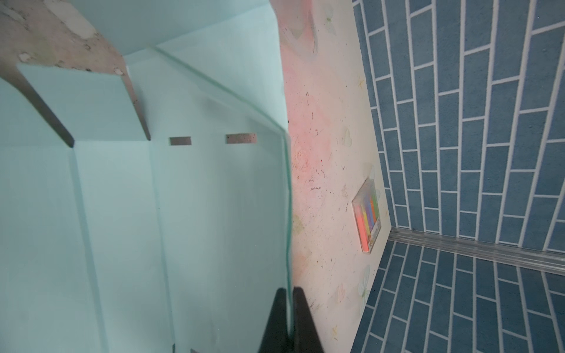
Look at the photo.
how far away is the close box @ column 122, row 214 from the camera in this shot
about 5.5 in
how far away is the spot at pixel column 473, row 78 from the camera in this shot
about 15.6 in
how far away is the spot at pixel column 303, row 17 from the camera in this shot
about 11.6 in
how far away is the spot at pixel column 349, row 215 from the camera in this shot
about 16.9 in
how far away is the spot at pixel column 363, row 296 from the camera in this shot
about 20.1 in
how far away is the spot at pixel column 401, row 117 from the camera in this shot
about 20.1 in
